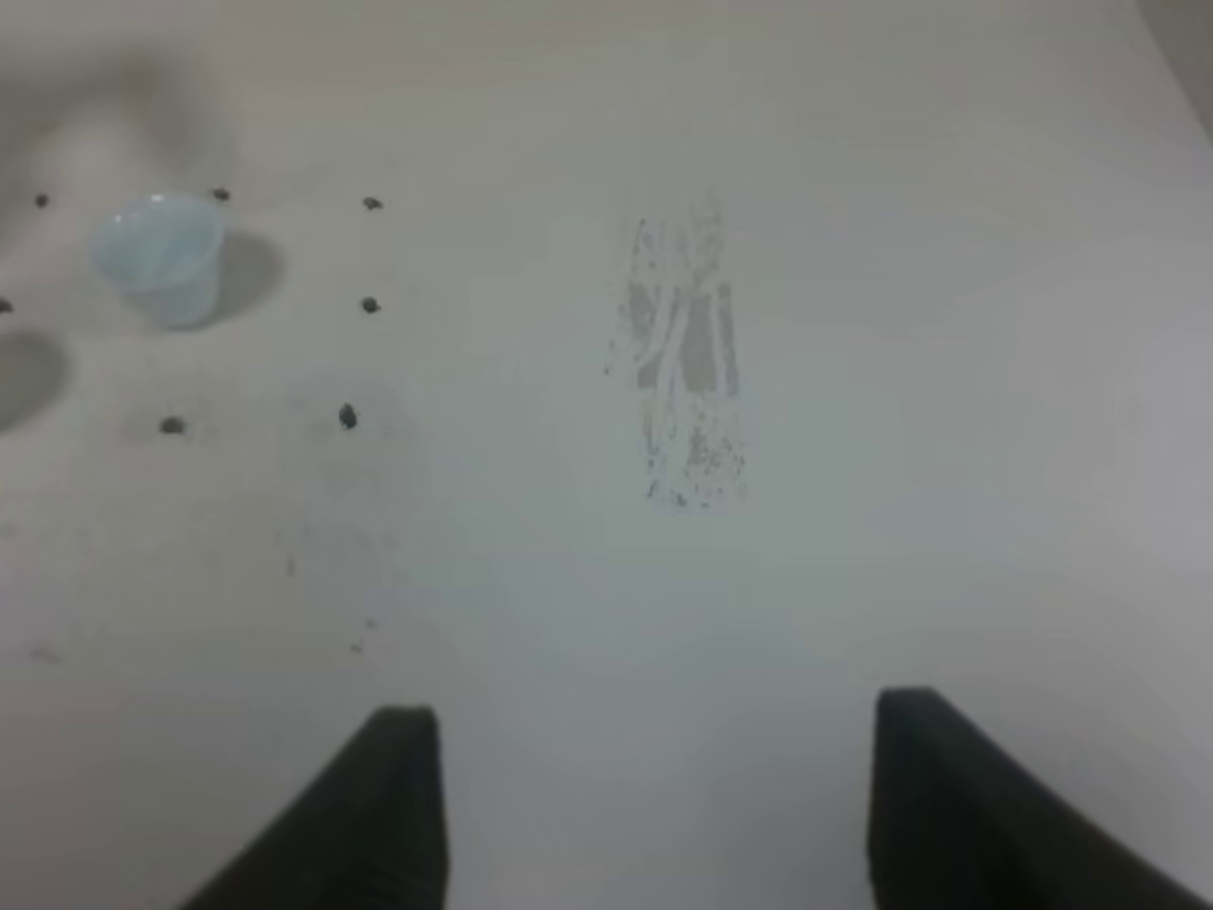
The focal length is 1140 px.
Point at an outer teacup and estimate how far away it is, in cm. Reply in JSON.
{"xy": [165, 256], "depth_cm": 50.0}
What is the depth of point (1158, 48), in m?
0.617
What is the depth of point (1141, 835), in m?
0.359
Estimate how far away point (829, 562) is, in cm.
42.2
